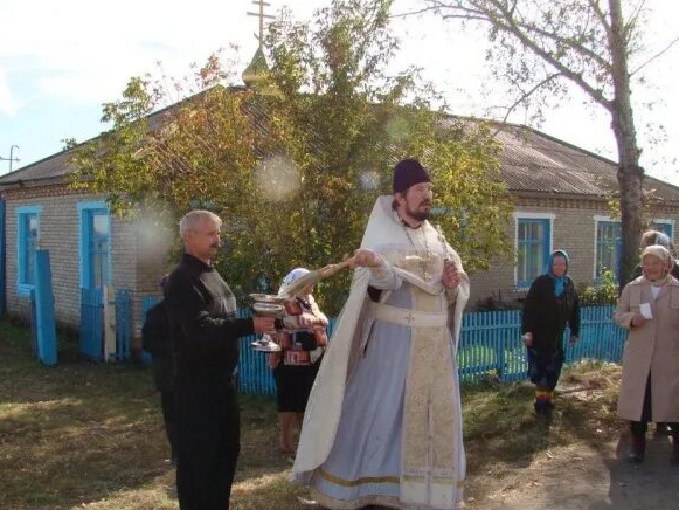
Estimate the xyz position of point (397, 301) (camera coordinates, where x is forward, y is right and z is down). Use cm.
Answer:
(526, 36, 29)

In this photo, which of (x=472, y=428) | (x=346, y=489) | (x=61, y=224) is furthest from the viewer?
(x=61, y=224)

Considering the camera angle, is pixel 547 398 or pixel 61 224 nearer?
pixel 547 398

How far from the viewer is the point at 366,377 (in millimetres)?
5306

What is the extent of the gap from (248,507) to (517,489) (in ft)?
6.31

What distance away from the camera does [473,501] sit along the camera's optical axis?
5.75 meters

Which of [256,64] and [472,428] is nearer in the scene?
[472,428]

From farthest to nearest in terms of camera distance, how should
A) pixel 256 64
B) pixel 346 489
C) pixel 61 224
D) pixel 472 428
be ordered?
1. pixel 61 224
2. pixel 256 64
3. pixel 472 428
4. pixel 346 489

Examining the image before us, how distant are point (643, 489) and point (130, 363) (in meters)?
8.98

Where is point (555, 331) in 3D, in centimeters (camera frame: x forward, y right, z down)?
(822, 208, 74)

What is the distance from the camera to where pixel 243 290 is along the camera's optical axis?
10194 millimetres

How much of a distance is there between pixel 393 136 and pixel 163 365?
3876 millimetres

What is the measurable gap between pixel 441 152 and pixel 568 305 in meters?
2.32

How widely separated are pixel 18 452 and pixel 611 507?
5.32m

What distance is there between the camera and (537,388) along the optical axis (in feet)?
27.8

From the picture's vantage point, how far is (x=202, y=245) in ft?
15.1

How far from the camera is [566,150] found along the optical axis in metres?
25.1

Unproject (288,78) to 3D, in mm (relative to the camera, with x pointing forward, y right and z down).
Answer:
(9034, -546, -1860)

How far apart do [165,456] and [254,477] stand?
1.37 metres

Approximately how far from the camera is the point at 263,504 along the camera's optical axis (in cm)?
553

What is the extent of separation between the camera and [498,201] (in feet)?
37.0

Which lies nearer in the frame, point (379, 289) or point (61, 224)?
point (379, 289)

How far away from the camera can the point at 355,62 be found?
9086mm
